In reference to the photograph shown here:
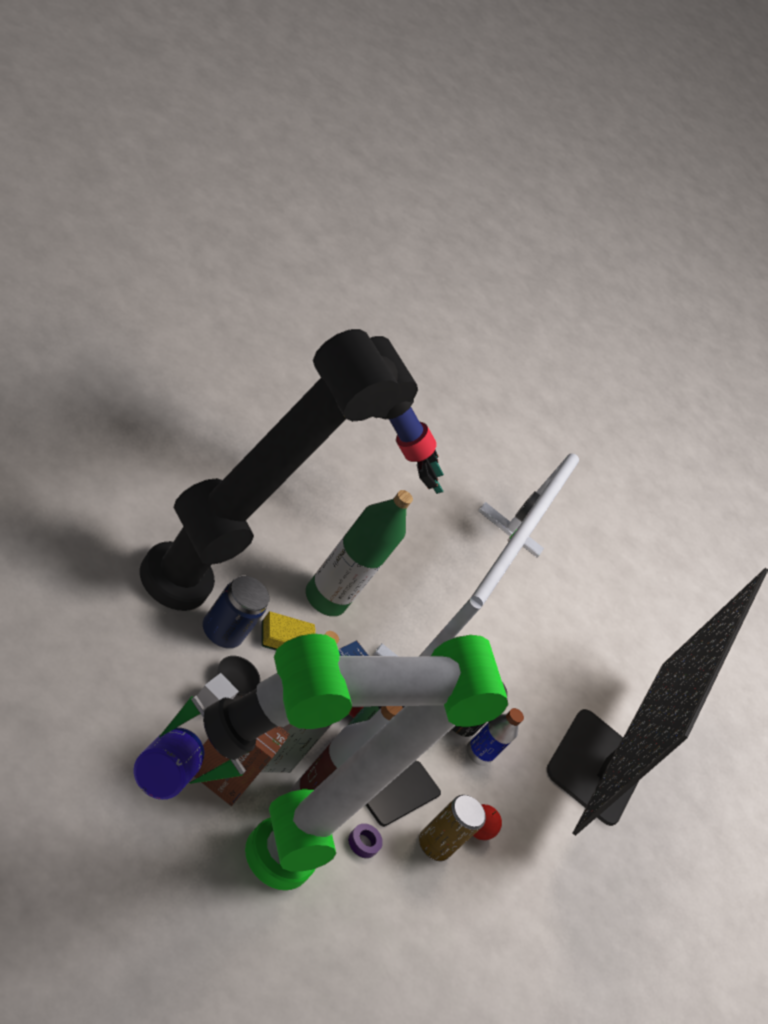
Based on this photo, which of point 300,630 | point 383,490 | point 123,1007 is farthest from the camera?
point 383,490

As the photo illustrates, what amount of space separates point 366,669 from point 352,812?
1.181 ft

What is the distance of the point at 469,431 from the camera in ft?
11.73

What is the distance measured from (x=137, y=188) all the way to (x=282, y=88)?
2.374ft

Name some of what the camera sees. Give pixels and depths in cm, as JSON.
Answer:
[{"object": "sponge", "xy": [282, 629], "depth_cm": 288.4}, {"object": "phone", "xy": [404, 795], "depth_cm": 281.3}]

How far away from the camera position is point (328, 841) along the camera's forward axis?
8.233 ft

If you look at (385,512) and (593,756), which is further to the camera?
(593,756)

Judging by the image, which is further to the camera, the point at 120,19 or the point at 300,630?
the point at 120,19

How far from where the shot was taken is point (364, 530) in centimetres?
286.2

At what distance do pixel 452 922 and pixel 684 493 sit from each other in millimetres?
1480

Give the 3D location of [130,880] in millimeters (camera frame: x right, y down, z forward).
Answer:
(-386, 562, 2452)

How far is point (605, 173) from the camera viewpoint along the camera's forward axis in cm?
467.0

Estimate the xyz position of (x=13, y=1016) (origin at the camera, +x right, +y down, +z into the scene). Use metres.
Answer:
(-0.513, 0.699, 2.229)

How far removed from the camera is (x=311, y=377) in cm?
342.5

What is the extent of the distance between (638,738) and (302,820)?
730mm

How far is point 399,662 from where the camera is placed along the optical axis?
7.299 feet

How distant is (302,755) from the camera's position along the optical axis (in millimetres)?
2691

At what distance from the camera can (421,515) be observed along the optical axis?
3.32 metres
